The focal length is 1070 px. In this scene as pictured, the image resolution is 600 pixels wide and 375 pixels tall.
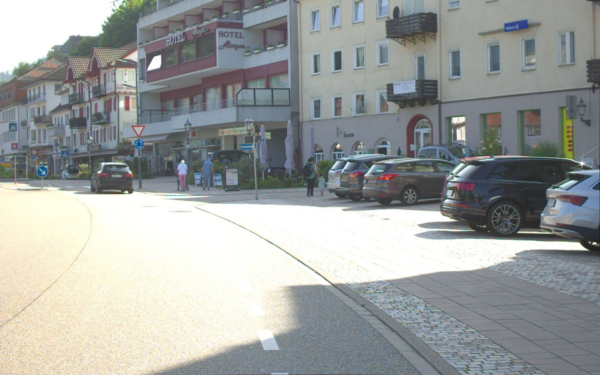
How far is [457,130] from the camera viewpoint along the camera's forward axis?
5832 centimetres

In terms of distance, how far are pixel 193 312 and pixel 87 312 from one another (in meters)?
1.13

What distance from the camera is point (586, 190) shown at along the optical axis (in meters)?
17.5

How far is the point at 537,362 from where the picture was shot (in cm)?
848

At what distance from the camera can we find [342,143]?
67636 millimetres

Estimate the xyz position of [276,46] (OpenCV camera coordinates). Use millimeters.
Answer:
(-1484, -9564, 75162)

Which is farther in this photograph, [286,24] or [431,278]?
[286,24]

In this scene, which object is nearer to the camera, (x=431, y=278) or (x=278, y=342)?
(x=278, y=342)

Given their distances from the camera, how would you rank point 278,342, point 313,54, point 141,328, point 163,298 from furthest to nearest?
point 313,54 → point 163,298 → point 141,328 → point 278,342

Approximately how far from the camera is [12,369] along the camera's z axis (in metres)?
8.18

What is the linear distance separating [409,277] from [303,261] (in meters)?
3.47

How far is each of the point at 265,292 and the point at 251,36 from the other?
66868mm

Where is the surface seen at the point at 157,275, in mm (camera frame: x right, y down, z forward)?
(-2001, 1294, 15217)

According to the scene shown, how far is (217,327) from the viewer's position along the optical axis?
1039 cm

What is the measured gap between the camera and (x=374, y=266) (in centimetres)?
1655

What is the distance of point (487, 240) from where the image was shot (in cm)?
2104

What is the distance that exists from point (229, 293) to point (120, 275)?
100 inches

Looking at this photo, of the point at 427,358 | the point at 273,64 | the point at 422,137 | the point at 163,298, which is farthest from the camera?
the point at 273,64

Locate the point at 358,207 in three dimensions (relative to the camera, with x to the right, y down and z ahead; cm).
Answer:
(197, 75, 3471)

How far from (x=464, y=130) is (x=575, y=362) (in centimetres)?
6108

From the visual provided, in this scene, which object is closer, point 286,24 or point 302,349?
point 302,349

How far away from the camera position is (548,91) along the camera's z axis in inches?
2055

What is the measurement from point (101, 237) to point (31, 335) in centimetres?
1312
